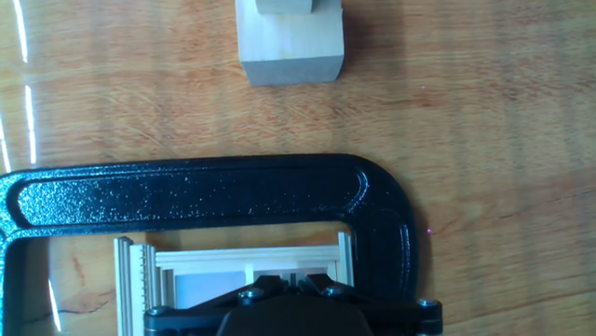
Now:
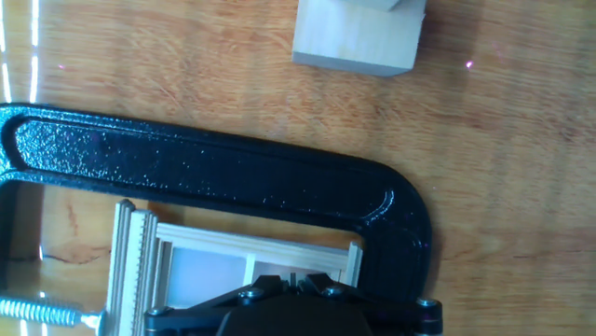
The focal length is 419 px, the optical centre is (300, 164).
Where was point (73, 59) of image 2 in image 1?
[62, 124]
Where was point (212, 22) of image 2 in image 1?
[176, 68]
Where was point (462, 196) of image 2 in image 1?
[432, 170]
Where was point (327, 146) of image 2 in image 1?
[298, 151]
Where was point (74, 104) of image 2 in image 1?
[68, 163]
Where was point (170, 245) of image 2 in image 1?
[172, 272]
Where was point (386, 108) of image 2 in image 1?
[342, 107]
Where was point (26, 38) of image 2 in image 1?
[21, 116]
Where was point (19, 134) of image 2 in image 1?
[21, 198]
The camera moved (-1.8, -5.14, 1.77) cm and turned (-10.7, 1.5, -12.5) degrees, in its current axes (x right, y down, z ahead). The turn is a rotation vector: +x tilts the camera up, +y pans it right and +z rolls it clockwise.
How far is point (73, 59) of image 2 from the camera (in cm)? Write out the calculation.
Match in image 1: (62, 124)
Lens distortion: small
Without the rotation = (62, 124) rotated by (10.7, -1.5, 12.5) degrees = (59, -14)
Disparity in y = -14 − 59 = -73 px
Pixels from centre = -14 − 164 = -178 px
Depth = (focal length × move down − pixels from centre × move ahead) ÷ disparity = (419 × (-5.14) − (-178) × 1.77) ÷ (-73) = (-2153.66 − (-315.06)) ÷ (-73) = -1838.6 ÷ (-73) = 25.2 cm
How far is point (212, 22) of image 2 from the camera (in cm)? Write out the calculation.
Match in image 1: (176, 68)
Lens distortion: small
Without the rotation = (176, 68) rotated by (10.7, -1.5, 12.5) degrees = (189, -48)
Disparity in y = -48 − 22 = -70 px
Pixels from centre = -48 − 164 = -212 px
Depth = (focal length × move down − pixels from centre × move ahead) ÷ disparity = (419 × (-5.14) − (-212) × 1.77) ÷ (-70) = (-2153.66 − (-375.24)) ÷ (-70) = -1778.42 ÷ (-70) = 25.4 cm
